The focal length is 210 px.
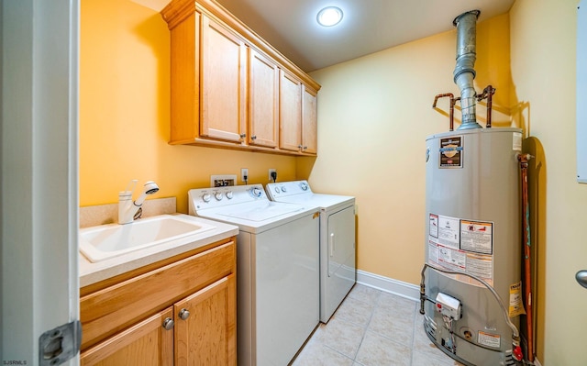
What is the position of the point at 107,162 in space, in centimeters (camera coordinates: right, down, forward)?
(-107, -12, 120)

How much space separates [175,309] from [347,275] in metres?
1.59

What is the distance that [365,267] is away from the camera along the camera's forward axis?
7.31ft

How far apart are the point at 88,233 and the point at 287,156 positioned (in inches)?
75.7

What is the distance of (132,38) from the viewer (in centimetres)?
129

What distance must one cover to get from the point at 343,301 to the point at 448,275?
36.8 inches

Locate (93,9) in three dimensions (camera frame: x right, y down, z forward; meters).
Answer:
(-1.09, -0.95, 1.14)

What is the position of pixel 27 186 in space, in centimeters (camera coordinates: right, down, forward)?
(-38, 1, 30)

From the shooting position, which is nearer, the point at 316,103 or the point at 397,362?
the point at 397,362

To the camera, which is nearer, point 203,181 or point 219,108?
point 219,108

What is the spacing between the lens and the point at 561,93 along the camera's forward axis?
41.6 inches

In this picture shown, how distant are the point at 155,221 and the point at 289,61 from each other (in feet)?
5.69

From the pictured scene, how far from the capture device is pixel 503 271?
124cm

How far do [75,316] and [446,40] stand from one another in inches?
105

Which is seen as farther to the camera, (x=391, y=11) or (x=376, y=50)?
(x=376, y=50)

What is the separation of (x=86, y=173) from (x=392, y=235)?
2.38 meters

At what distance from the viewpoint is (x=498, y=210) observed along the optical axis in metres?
1.25

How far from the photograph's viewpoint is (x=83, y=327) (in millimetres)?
609

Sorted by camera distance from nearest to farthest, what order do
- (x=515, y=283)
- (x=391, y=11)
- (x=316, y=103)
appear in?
(x=515, y=283) → (x=391, y=11) → (x=316, y=103)

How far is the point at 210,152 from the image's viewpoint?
5.65ft

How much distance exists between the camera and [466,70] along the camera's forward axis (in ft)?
5.23

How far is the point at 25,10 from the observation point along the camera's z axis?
0.30 meters

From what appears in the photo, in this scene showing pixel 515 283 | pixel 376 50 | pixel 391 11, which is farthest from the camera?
pixel 376 50
